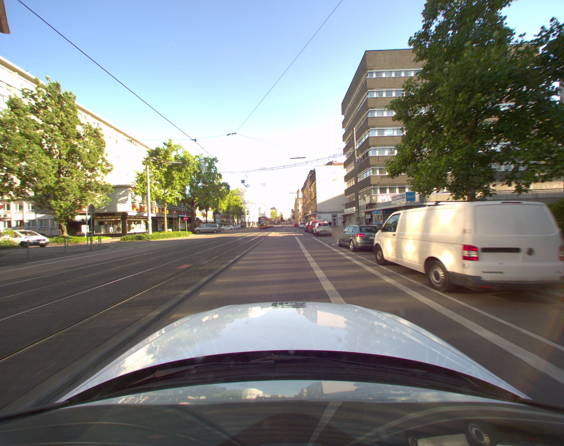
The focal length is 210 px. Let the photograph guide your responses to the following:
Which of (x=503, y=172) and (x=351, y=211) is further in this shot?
(x=351, y=211)

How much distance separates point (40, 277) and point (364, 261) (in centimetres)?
1055

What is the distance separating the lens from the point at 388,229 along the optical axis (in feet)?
24.0

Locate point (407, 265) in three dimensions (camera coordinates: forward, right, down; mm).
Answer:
(5841, 3352, 1193)

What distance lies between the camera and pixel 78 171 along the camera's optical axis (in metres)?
27.3

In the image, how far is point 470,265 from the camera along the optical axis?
3.93 metres

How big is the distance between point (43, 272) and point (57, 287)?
3.20 meters

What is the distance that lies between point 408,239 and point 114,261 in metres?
11.3

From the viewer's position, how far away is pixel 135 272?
21.6ft

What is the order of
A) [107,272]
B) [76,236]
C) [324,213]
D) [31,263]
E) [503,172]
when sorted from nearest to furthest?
[107,272] < [503,172] < [31,263] < [76,236] < [324,213]

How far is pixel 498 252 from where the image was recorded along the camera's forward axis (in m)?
3.85

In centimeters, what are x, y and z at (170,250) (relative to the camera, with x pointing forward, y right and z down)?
(1251, -685, 168)

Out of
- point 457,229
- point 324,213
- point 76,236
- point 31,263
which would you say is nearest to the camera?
point 457,229

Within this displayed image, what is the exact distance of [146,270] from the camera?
683 centimetres

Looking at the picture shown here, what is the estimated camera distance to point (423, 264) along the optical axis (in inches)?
202

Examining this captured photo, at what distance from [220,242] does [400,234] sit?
13749mm

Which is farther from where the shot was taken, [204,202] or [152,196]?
[204,202]

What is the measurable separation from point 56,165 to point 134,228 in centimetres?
1452

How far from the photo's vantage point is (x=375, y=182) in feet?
105

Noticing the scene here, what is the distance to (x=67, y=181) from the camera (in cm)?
2619

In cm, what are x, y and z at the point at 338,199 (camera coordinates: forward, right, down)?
(5399, 1339, -570)

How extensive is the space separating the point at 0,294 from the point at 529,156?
53.6ft
